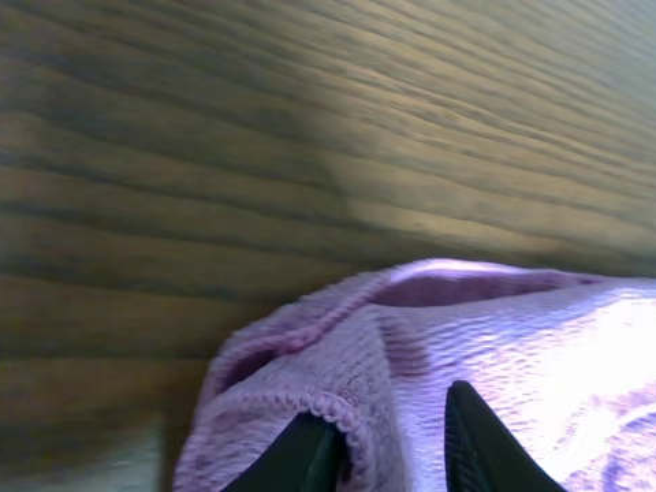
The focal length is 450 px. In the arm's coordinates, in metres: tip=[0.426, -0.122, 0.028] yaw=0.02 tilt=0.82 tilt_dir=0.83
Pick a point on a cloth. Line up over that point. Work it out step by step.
Cloth: pixel (607, 362)
Where the gripper would land: (312, 376)
Error right in the image: about 0.119 m
Error up in the image: about -0.004 m
Image right, in the arm's axes = (cos(yaw), sin(yaw)) = (cos(0.02), sin(0.02)) = (1.000, 0.020)
Image up, in the arm's axes = (-sin(yaw), cos(yaw)) = (-0.020, 1.000)
Move = error right * image right + error up * image up = 0.119 * (1.000, 0.020) + (-0.004) * (-0.020, 1.000) = (0.119, -0.002) m
Target = tip + move = (0.426, -0.122) + (0.119, -0.002) = (0.545, -0.124) m
Length of the move = sqrt(0.119^2 + (-0.002)^2) = 0.119 m
Lined up already (within 0.02 m)? 0.119 >= 0.02, so no
